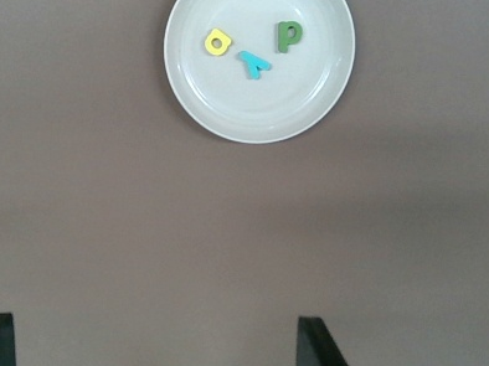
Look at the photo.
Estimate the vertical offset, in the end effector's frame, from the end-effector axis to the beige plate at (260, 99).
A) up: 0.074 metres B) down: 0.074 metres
A
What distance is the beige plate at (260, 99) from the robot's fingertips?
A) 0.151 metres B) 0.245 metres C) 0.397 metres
C
